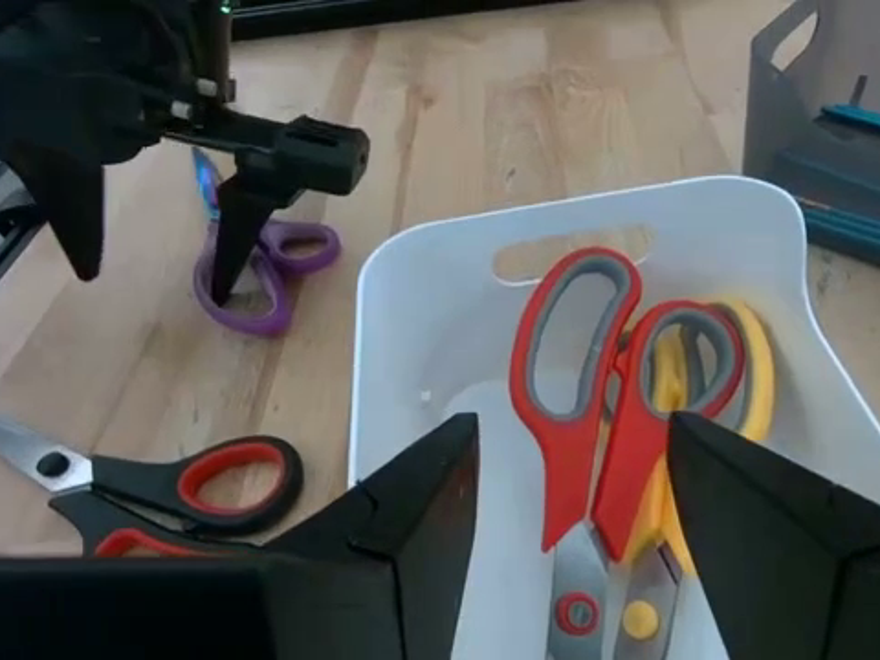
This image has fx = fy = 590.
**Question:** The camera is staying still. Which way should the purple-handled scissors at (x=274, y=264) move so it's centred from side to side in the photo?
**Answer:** Right

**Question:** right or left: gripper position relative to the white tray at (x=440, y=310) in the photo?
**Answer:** Right

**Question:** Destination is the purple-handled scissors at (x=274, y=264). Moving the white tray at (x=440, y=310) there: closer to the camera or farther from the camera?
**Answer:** Farther

